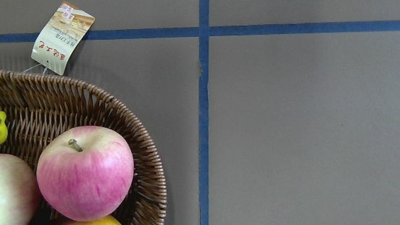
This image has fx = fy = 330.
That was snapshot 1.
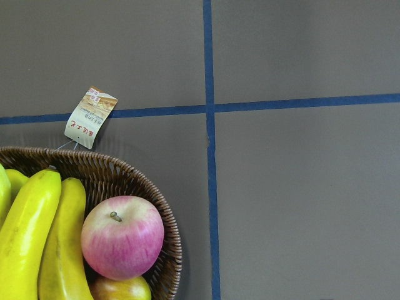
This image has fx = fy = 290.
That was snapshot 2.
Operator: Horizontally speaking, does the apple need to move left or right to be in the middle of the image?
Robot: right
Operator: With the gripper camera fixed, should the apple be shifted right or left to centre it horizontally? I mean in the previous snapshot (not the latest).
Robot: right
